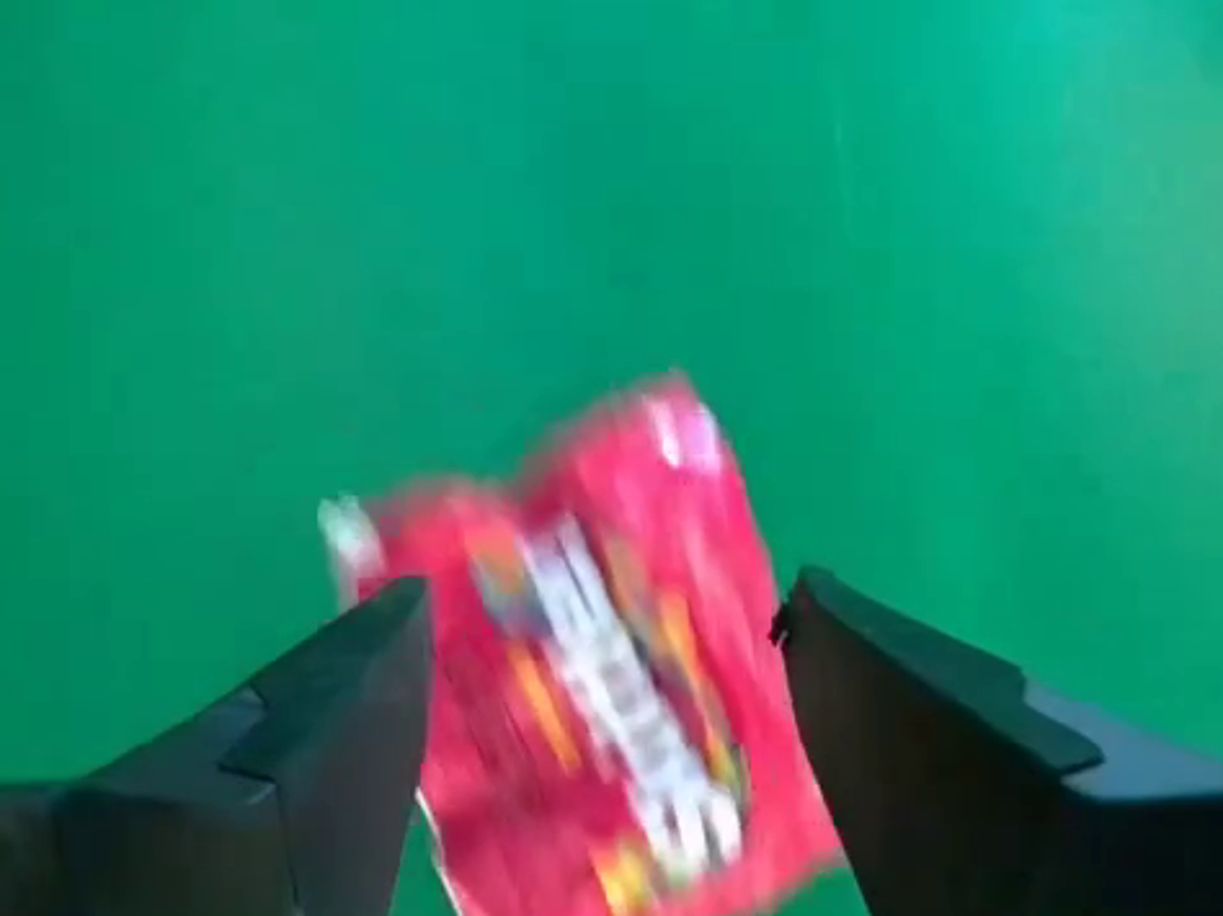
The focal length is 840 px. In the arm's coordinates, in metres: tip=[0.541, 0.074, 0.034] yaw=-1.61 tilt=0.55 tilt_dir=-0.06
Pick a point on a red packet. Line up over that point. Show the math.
Red packet: at (586, 656)
Spot straight below the gripper: (600, 610)
Error right in the image ≈ -0.003 m
Error up in the image ≈ -0.008 m
Image right, in the arm's axes = (cos(yaw), sin(yaw)) = (cos(-1.61), sin(-1.61)) = (-0.039, -0.999)
Image up, in the arm's axes = (-sin(yaw), cos(yaw)) = (0.999, -0.039)
Move = error right × image right + error up × image up = -0.003 × (-0.039, -0.999) + (-0.008) × (0.999, -0.039) = (-0.008, 0.003) m
New position = tip + move = (0.541, 0.074) + (-0.008, 0.003) = (0.533, 0.077) m
Length of the move = √((-0.008)² + 0.003²) = 0.009 m
Lined up before the move (within 0.02 m)? 0.009 < 0.02, so yes
